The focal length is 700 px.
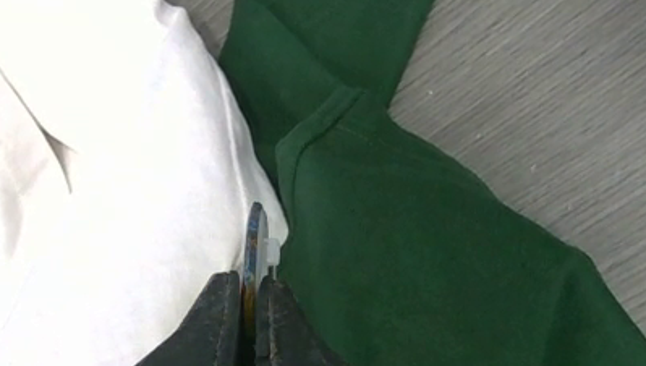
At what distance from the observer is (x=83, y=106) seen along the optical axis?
312mm

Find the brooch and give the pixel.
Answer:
[258,242]

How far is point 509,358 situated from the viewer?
20.6 centimetres

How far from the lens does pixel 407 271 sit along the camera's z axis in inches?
8.12

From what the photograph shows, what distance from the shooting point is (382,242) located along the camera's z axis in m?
0.209

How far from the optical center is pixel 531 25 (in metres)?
0.273

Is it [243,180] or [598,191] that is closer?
[243,180]

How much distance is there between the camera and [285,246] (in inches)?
8.93

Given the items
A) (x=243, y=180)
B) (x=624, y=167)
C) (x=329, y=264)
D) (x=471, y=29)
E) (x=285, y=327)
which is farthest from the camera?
(x=471, y=29)

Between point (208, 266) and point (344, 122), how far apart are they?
0.228 feet

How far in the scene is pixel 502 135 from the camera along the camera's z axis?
0.271 meters

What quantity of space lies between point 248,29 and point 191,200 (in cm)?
9.7

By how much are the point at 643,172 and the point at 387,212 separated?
0.331ft

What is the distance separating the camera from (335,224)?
211 mm

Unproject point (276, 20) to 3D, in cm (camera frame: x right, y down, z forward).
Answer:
(-2.0, -6.7, 28.9)

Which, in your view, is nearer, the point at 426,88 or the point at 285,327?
the point at 285,327

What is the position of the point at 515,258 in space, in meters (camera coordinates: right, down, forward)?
(0.057, 0.023, 0.214)
